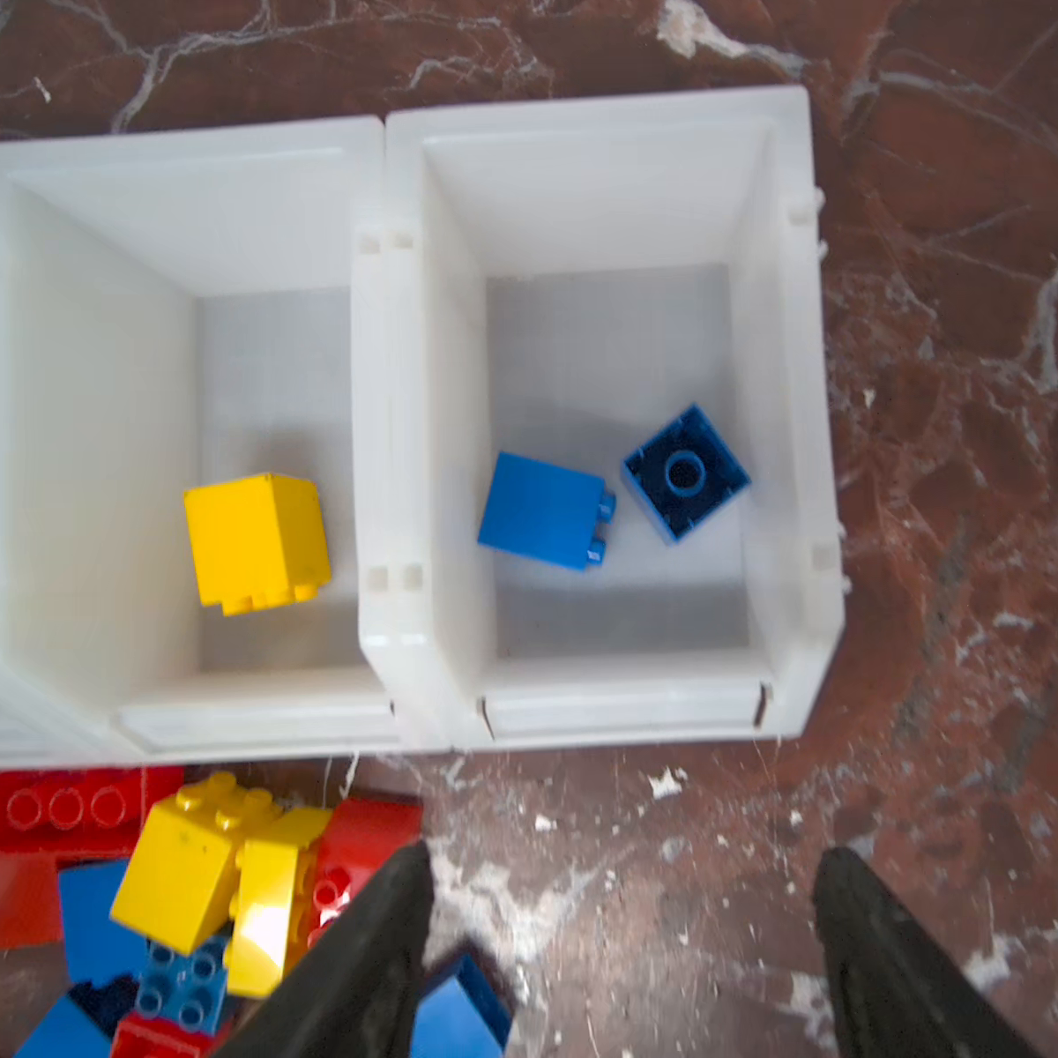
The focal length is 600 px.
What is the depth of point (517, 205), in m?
0.197
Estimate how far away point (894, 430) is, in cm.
24.0
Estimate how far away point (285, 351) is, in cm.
24.6
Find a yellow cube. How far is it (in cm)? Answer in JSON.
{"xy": [258, 531], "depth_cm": 20.9}
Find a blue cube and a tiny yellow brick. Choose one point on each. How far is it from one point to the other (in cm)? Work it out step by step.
Blue cube: pixel (687, 475), depth: about 20.4 cm
Tiny yellow brick: pixel (276, 861), depth: about 20.8 cm
Gap across the image: about 19.0 cm
Depth gap = 20.8 - 20.4 = 0.4 cm
Straight-line distance = sqrt(gap across the image^2 + depth gap^2) = sqrt(19.0^2 + 0.4^2) = 19.0 cm
